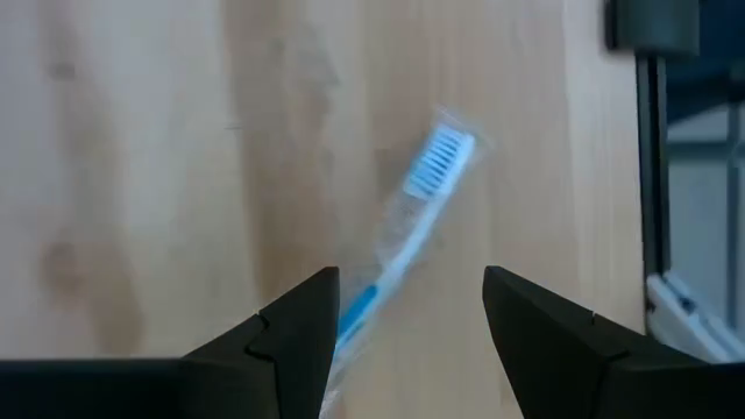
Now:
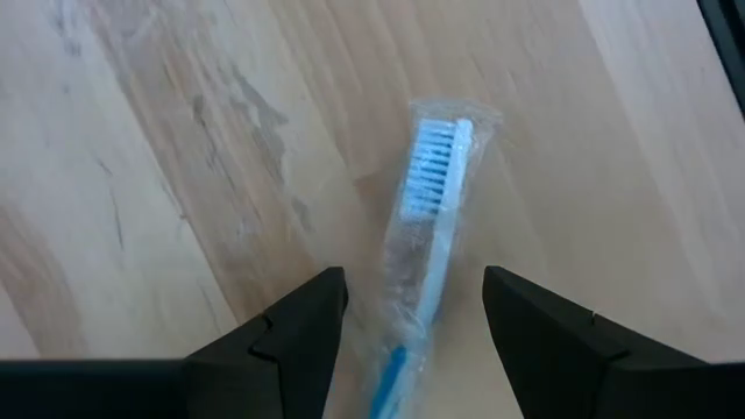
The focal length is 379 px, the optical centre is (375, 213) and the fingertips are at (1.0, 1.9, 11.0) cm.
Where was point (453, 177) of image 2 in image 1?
[451, 174]
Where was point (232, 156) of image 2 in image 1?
[289, 98]
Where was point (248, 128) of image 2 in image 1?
[309, 79]
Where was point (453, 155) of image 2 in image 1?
[456, 158]
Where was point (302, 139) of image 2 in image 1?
[346, 102]
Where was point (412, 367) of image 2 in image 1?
[379, 303]
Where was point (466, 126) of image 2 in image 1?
[470, 139]
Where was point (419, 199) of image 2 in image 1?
[422, 180]
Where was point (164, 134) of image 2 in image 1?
[244, 62]
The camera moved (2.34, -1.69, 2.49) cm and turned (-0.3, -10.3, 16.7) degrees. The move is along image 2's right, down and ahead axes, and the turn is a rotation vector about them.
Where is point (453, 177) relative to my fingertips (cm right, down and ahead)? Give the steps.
In image 1: (451, 174)
Lens distortion: small
Without the rotation = (451, 174) rotated by (0.3, 10.3, -16.7) degrees = (509, 138)
Parallax in x = 509 - 453 = 56 px
Pixels from centre = 509 - 375 = 134 px
Depth = (focal length × move right - pixels from centre × move ahead) / parallax = (379 × 2.34 - 134 × 2.49) / 56 = (886.86 - 333.66) / 56 = 553.2 / 56 = 9.9 cm
Right of the camera = (x - centre x) × depth / focal length = (453 - 375) × 9.9 / 379 = 2.0 cm
Down from the camera = (y - centre y) × depth / focal length = (177 - 213) × 9.9 / 379 = -0.9 cm
Offset = (right, down, depth) - fingertips = (2.0, -0.9, 9.9) - (1.0, 1.9, 11.0) = (1.0, -2.8, -1.1) cm
Would the fingertips close on that exact spot? no
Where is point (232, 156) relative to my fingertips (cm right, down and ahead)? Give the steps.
In image 1: (289, 98)
Lens distortion: small
Without the rotation = (289, 98) rotated by (0.3, 10.3, -16.7) degrees = (329, 118)
Parallax in x = 329 - 232 = 97 px
Pixels from centre = 329 - 375 = -46 px
Depth = (focal length × move right - pixels from centre × move ahead) / parallax = (379 × 2.34 - (-46) × 2.49) / 97 = (886.86 - (-114.54)) / 97 = 1001.4 / 97 = 10.3 cm
Right of the camera = (x - centre x) × depth / focal length = (232 - 375) × 10.3 / 379 = -3.9 cm
Down from the camera = (y - centre y) × depth / focal length = (156 - 213) × 10.3 / 379 = -1.5 cm
Offset = (right, down, depth) - fingertips = (-3.9, -1.5, 10.3) - (1.0, 1.9, 11.0) = (-4.9, -3.4, -0.7) cm
Would the fingertips close on that exact spot? no
